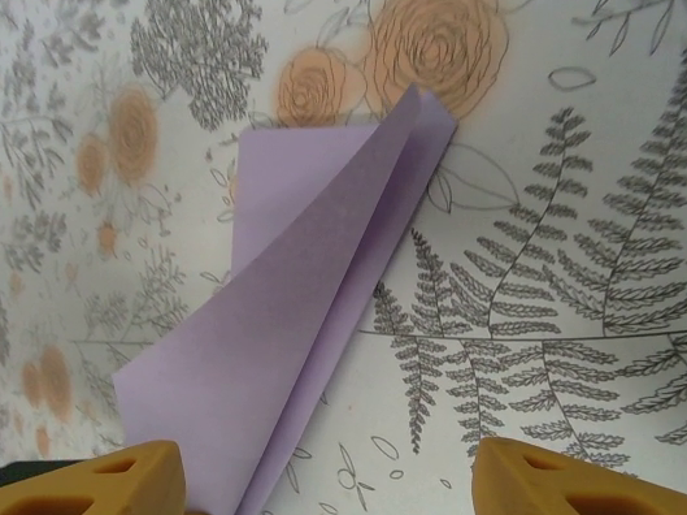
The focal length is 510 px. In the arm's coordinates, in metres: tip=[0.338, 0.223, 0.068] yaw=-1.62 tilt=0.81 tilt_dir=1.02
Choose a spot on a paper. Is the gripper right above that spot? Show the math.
Paper: pixel (313, 281)
Going straight down, the gripper lands at: (465, 395)
Gap right in the picture ≈ -0.030 m
Gap up in the picture ≈ 0.030 m
Picture right, in the arm's axes = (cos(yaw), sin(yaw)) = (cos(-1.62), sin(-1.62)) = (-0.049, -0.999)
Picture up, in the arm's axes = (-sin(yaw), cos(yaw)) = (0.999, -0.049)
Move = gap right * picture right + gap up * picture up = -0.030 * (-0.049, -0.999) + 0.030 * (0.999, -0.049) = (0.031, 0.029) m
New position = tip + move = (0.338, 0.223) + (0.031, 0.029) = (0.369, 0.252) m
Distance to move = sqrt(0.031^2 + 0.029^2) = 0.042 m
Lined up (within 0.02 m)? 0.042 >= 0.02, so no
